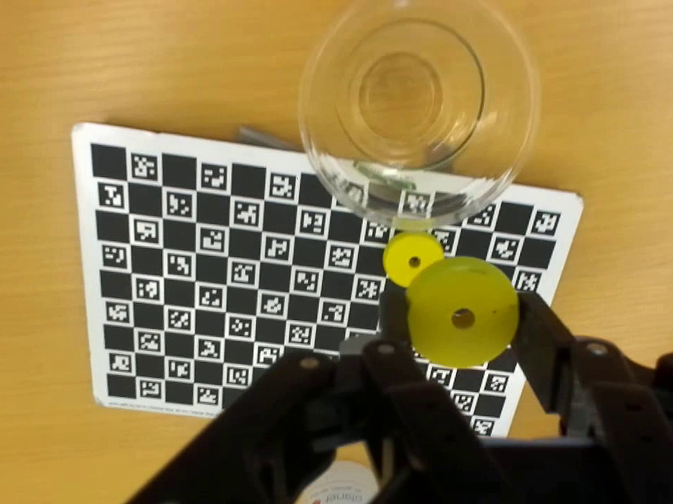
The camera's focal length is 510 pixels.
- the spot at pixel (519, 31) depth value: 29 cm
- the spot at pixel (32, 254) depth value: 35 cm
- the round yellow block at (471, 336) depth value: 16 cm
- the spot at pixel (0, 174) depth value: 33 cm
- the spot at pixel (169, 376) depth value: 36 cm
- the spot at pixel (648, 377) depth value: 12 cm
